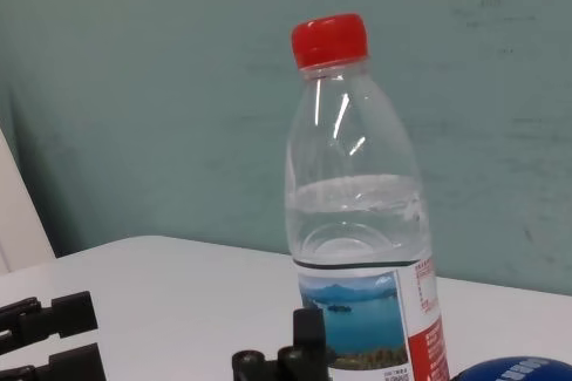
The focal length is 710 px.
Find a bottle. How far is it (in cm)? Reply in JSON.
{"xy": [358, 230], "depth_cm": 29.2}
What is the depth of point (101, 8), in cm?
98.1
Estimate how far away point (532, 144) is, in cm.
55.4
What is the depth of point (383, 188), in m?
0.296
